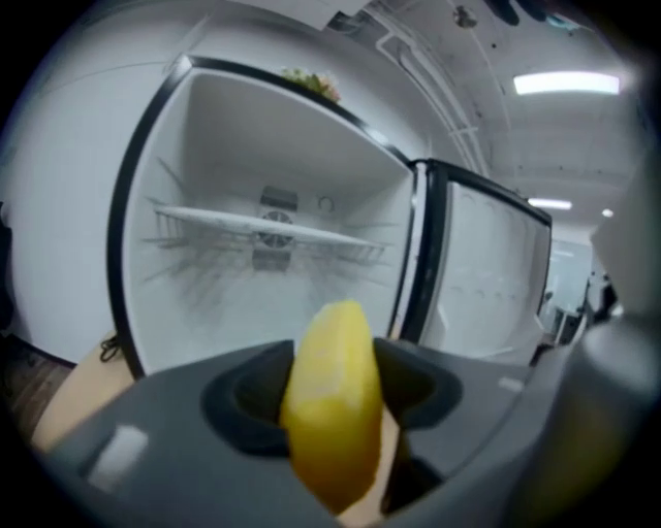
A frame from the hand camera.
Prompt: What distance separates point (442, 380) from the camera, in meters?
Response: Around 0.042m.

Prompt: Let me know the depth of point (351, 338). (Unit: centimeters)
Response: Estimated at 8.5cm.

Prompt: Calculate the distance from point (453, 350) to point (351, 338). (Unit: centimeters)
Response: ~31.1cm

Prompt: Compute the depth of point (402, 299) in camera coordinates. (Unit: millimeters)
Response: Estimated at 268mm.

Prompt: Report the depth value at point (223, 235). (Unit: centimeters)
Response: Looks like 27.4cm.

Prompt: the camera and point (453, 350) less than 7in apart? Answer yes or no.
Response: no

